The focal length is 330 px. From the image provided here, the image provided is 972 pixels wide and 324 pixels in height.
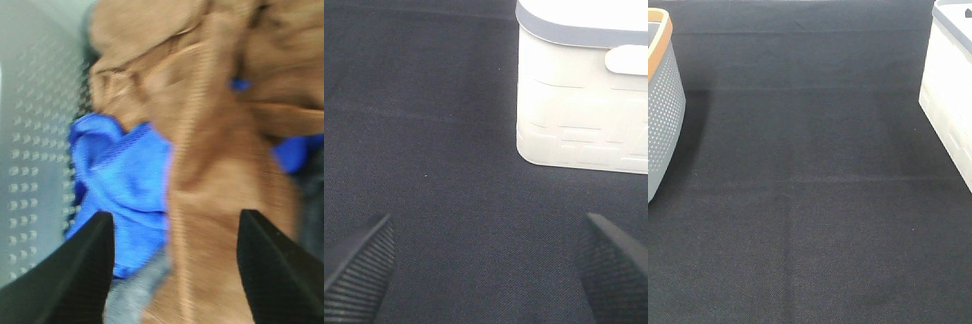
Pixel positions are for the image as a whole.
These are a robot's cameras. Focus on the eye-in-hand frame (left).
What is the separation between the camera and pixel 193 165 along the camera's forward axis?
0.195 m

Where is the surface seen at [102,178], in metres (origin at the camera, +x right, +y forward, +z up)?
(-0.044, 0.246, -0.012)

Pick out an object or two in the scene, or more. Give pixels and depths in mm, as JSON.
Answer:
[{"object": "towel", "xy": [229, 169], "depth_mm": 197}, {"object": "blue cloth", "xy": [118, 176], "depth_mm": 247}]

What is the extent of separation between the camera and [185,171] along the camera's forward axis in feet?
0.637

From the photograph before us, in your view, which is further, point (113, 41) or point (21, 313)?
point (113, 41)

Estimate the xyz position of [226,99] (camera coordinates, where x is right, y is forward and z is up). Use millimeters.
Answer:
(38, 196, 37)

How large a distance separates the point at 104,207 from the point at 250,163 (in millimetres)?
116

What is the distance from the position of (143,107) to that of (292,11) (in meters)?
0.132

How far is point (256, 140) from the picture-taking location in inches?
7.89

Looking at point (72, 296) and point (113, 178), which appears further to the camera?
point (113, 178)

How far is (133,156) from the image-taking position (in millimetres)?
251

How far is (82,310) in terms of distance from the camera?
0.086m

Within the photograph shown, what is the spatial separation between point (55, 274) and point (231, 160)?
0.138m

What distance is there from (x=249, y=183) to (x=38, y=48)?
16.3cm

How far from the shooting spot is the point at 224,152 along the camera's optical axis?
197mm

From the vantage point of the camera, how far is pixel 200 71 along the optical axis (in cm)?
18.3

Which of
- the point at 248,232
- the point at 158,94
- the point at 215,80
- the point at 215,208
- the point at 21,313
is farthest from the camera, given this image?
the point at 158,94

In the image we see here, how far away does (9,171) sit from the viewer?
195mm
